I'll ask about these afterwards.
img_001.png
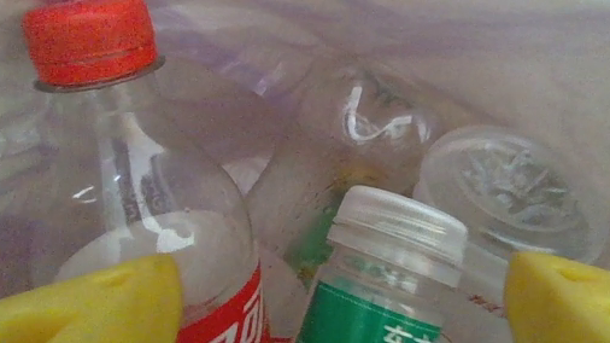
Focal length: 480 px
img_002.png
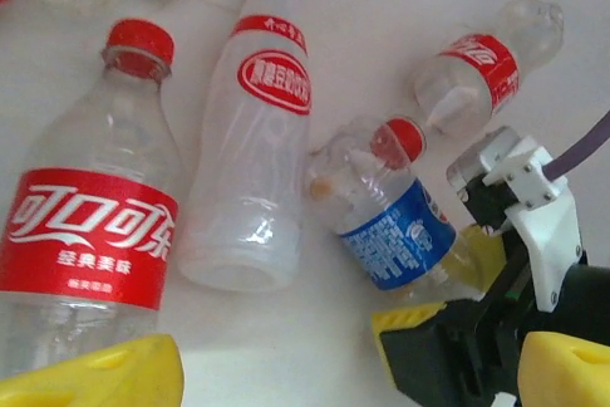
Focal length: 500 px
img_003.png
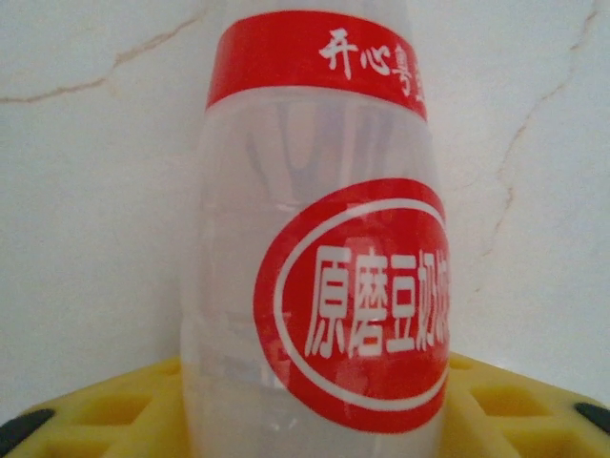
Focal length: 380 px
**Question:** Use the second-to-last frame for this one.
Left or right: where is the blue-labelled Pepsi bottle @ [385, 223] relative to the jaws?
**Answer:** Easy: right.

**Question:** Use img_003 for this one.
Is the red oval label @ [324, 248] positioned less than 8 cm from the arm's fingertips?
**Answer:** Yep.

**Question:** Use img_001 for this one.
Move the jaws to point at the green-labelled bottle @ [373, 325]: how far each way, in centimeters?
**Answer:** Move 0.8 cm to the right and 3.4 cm down to align with the green-labelled bottle @ [373, 325].

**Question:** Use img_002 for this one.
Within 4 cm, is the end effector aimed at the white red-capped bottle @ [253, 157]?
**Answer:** Nope.

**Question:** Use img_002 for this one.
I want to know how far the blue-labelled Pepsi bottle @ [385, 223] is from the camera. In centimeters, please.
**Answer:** Its depth is about 26.4 cm.

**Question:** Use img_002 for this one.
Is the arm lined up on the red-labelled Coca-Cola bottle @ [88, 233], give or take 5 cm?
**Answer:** Nope.

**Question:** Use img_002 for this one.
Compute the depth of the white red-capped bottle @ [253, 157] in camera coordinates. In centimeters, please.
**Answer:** Roughly 24.1 cm from the viewpoint.

